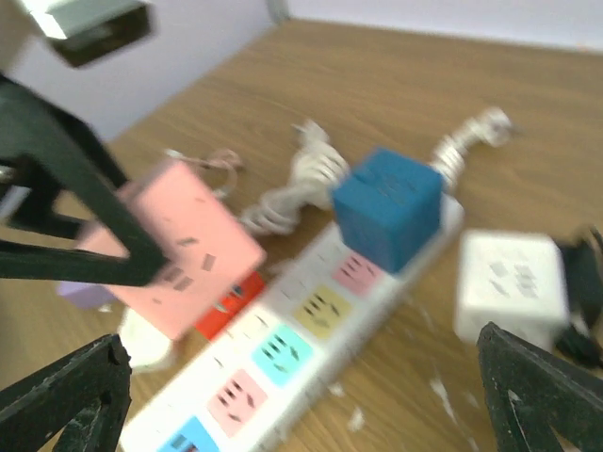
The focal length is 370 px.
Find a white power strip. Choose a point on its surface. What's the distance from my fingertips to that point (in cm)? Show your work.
Where the fingertips would meet: pixel (304, 354), depth ~ 9.6 cm
White power strip: pixel (239, 395), depth ~ 24.5 cm
Ahead = object depth - fingertip depth = 24.5 - 9.6 = 14.9 cm
Right of the fingertips ~ -4.3 cm
Down from the fingertips ~ 8.0 cm
Total distance = sqrt(ahead**2 + right**2 + down**2) = sqrt(14.9**2 + (-4.3)**2 + 8.0**2) = 17.4 cm
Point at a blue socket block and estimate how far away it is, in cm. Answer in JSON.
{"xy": [388, 202], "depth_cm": 24.1}
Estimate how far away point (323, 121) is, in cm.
47.4
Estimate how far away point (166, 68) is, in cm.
65.6
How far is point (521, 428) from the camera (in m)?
0.08
